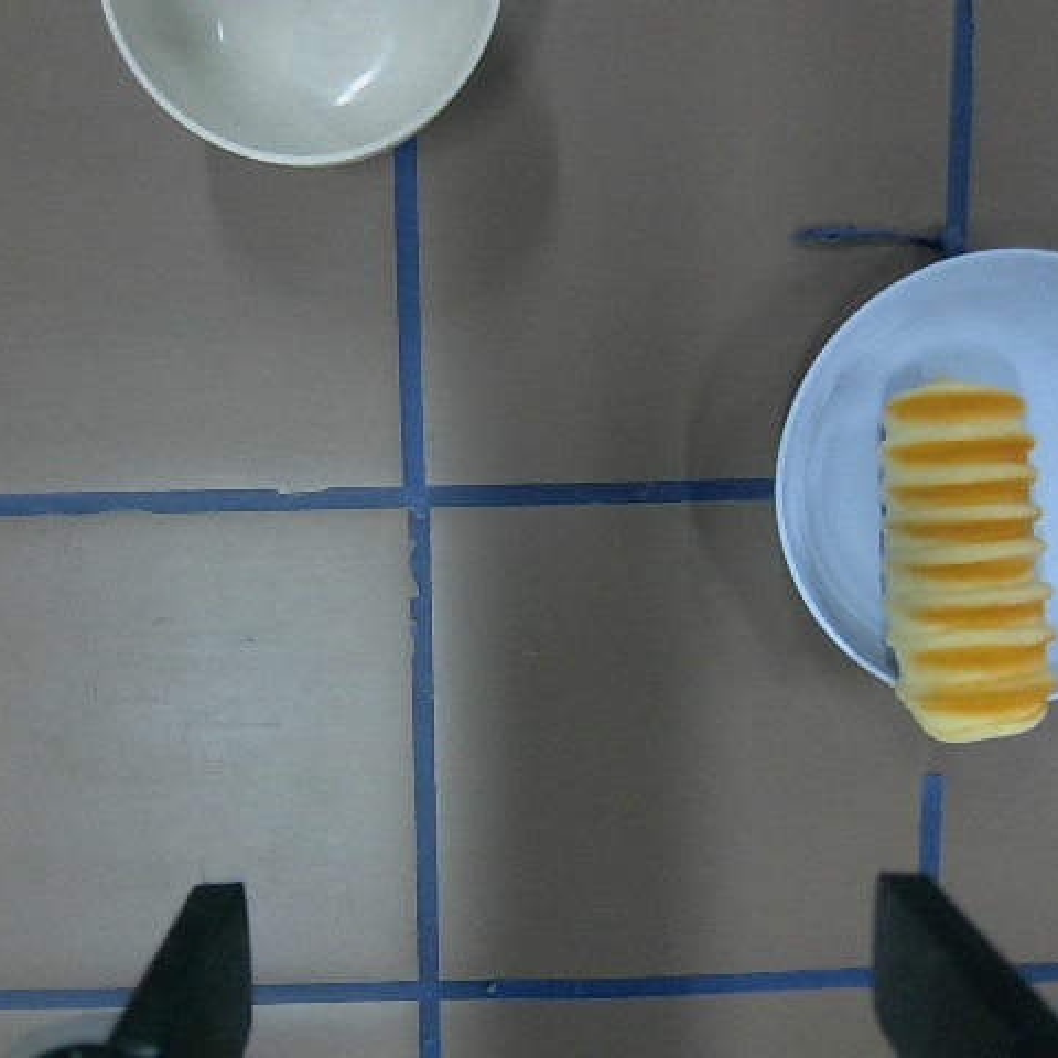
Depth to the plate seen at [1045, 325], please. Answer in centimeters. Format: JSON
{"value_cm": 45.5}
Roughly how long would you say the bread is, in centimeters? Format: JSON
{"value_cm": 14.7}
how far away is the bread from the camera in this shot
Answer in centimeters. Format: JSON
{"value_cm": 41.5}
